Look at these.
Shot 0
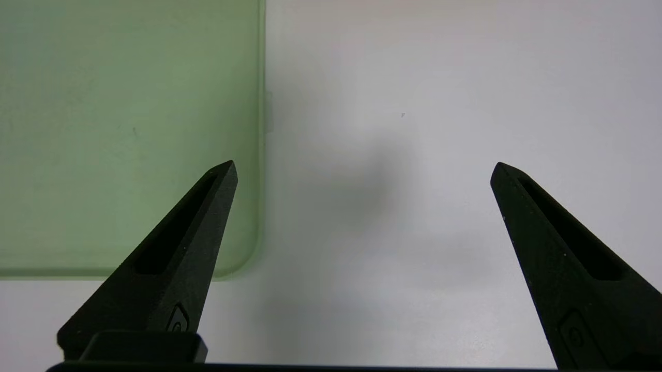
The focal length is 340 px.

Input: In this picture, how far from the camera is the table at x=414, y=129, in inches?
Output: Its depth is about 9.7 inches.
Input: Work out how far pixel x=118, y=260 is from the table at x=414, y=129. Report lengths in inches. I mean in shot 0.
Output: 9.7 inches or so.
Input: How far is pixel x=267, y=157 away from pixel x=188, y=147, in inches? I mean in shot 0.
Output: Just about 2.5 inches.
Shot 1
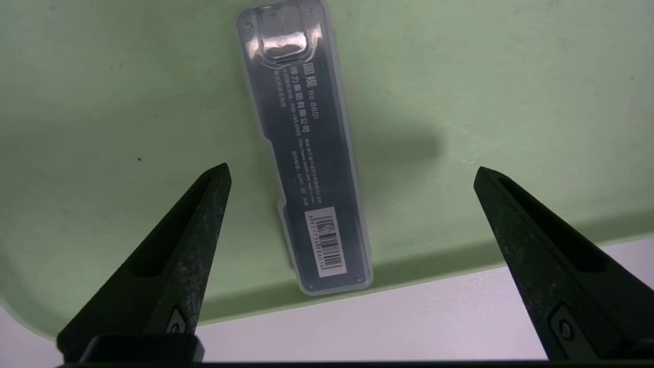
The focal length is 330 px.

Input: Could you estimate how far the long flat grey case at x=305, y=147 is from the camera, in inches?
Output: 5.2 inches, roughly.
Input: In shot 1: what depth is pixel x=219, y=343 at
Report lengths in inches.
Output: The camera is 7.4 inches from pixel x=219, y=343.
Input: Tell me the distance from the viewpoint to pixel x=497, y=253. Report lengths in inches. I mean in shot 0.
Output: Roughly 9.2 inches from the viewpoint.
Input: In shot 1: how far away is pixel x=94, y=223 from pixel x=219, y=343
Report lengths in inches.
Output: 3.7 inches
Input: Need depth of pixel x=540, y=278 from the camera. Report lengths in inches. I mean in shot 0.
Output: It's roughly 3.5 inches from the lens.
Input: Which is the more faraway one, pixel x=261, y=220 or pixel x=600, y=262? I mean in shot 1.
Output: That would be pixel x=261, y=220.
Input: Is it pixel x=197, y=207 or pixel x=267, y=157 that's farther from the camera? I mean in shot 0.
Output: Looks like pixel x=267, y=157.
